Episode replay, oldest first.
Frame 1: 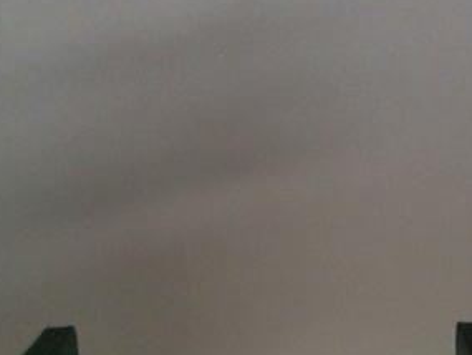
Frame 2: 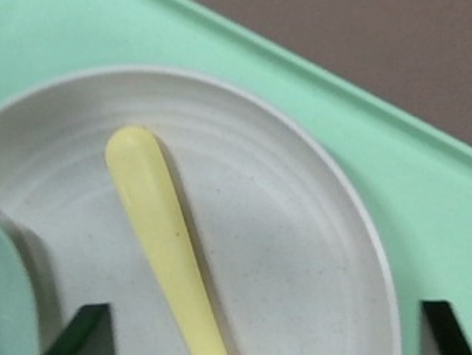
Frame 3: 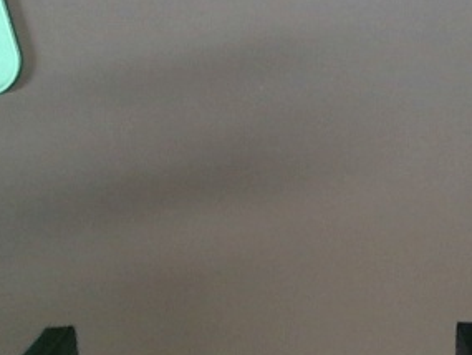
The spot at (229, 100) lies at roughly twenty-three inches from the camera.
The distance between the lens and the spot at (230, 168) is twenty-four inches.
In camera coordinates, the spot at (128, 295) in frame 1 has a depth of twenty-seven inches.
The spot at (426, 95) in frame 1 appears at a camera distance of twenty-three inches.
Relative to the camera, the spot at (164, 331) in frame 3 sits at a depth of twenty-seven inches.
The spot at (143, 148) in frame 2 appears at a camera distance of ten inches.
